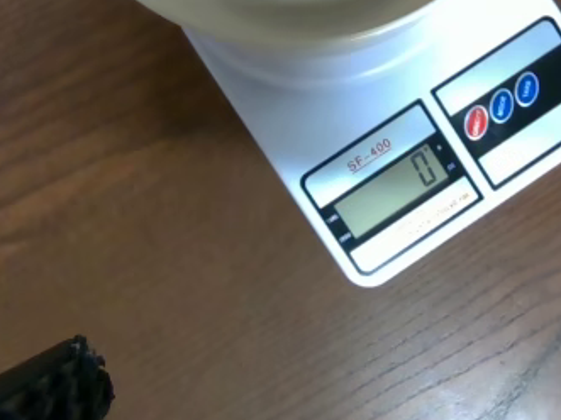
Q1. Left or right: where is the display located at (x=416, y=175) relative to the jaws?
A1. right

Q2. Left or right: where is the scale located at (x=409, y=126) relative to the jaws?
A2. right

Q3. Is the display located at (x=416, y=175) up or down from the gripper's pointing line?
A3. down

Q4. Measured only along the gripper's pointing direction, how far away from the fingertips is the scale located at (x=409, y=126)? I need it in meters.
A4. 0.169

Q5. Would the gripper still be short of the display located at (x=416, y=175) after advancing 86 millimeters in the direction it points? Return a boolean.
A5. true

